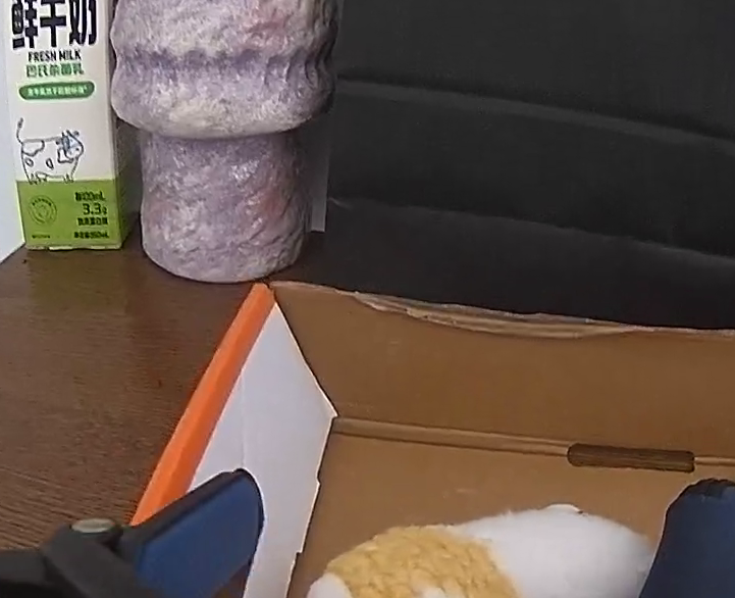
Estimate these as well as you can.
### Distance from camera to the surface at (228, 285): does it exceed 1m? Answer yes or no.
no

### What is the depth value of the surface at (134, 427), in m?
0.336m

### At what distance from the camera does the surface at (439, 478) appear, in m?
0.311m

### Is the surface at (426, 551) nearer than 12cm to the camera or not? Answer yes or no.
no

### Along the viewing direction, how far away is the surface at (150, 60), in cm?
38.3cm

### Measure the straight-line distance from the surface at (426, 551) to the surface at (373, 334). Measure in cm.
12.2cm

